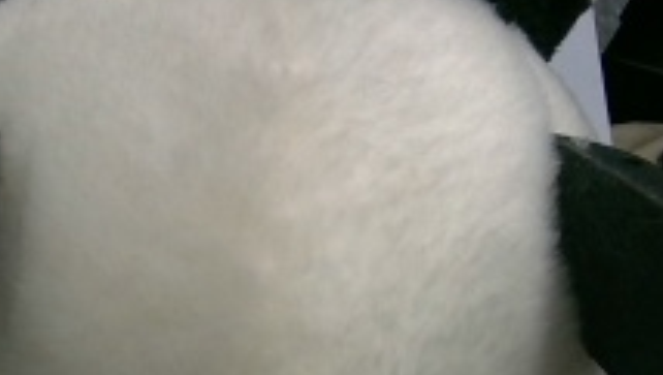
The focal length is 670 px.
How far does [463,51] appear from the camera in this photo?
3.63 inches

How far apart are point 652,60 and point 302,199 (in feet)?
1.654

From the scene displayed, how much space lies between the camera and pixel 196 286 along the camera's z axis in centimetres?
8.1

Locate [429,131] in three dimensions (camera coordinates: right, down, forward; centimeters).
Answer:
(1.2, -0.7, 8.9)

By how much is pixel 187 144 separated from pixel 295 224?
0.017 meters

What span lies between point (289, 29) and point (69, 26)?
0.030 meters

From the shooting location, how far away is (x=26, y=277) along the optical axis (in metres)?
0.083

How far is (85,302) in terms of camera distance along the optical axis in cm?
8.1

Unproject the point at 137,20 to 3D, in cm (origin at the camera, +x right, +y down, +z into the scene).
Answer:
(-2.6, -2.2, 8.6)

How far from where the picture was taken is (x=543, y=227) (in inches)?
3.71

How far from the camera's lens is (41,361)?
0.271 ft

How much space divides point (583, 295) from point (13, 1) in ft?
0.290

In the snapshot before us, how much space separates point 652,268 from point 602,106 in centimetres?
16.0

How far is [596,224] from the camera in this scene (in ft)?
0.297

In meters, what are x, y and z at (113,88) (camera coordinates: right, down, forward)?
(-0.028, -0.013, 0.084)

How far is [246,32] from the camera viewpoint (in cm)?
8.6

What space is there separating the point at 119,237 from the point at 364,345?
3.2 cm

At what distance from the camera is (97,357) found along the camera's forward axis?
8.2 centimetres
